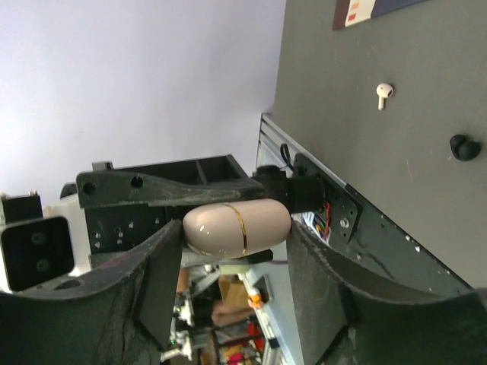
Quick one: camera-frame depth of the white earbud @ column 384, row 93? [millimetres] 351
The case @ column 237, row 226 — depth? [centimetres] 12.6
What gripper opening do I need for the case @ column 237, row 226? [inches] 1.0
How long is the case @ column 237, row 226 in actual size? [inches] 1.9
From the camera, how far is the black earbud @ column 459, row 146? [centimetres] 27.2
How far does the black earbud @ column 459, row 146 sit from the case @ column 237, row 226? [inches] 10.0
